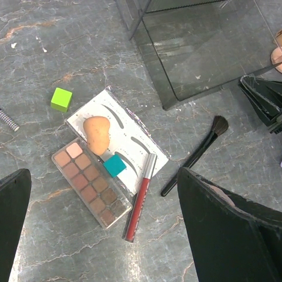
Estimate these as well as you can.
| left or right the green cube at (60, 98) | left |
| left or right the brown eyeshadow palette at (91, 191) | left |
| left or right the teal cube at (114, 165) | right |
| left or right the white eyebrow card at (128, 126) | right |
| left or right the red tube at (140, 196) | right |
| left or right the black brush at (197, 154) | right |
